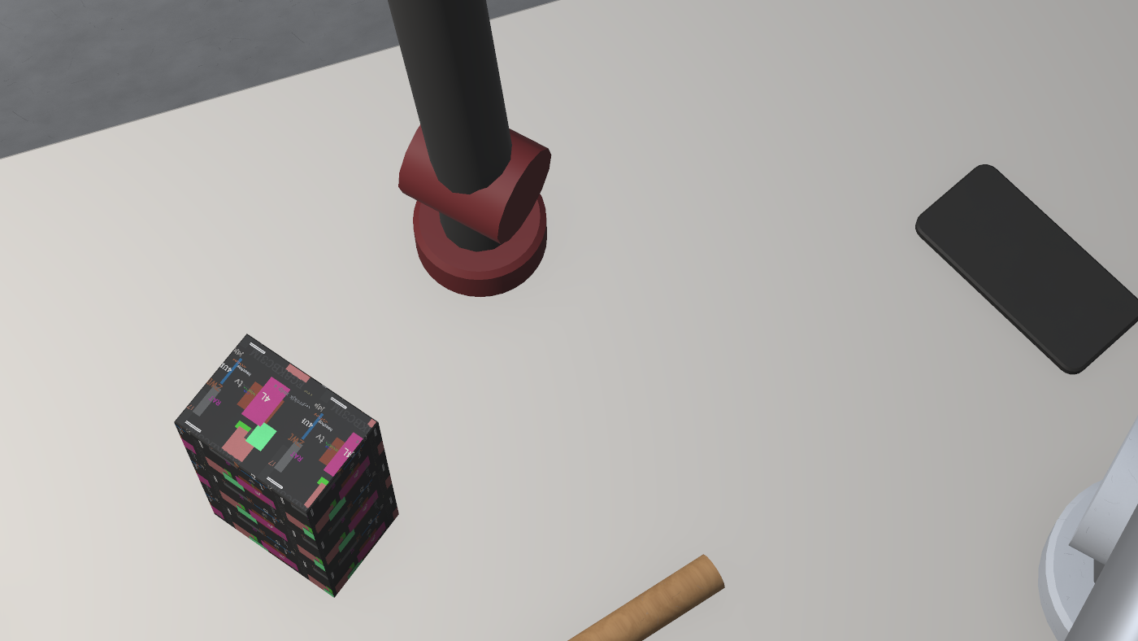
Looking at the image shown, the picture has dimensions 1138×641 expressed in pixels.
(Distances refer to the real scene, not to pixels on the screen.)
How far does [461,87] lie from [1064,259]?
464 millimetres

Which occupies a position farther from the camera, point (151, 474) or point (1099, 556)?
point (151, 474)

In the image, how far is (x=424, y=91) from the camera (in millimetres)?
1334

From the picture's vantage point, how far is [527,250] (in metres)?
1.54

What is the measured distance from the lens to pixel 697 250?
1.58 m

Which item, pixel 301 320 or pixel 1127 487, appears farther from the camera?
pixel 301 320

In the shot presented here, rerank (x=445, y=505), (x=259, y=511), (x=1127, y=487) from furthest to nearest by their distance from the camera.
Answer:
(x=445, y=505), (x=259, y=511), (x=1127, y=487)

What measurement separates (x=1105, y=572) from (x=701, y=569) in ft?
1.28

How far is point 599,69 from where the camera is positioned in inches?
64.45

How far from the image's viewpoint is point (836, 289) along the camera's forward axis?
1.57 m

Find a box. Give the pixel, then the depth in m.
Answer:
[290,464], 1.352 m

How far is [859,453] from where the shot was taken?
5.002 feet

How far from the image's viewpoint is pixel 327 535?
4.598ft

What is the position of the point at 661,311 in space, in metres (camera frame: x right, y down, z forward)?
(0.060, -0.006, 1.565)

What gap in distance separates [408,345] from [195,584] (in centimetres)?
20.6

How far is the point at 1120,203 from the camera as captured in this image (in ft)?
5.23

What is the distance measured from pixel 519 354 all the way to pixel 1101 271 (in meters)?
0.38

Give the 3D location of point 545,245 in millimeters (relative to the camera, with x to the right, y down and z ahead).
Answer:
(-16, -49, 1572)
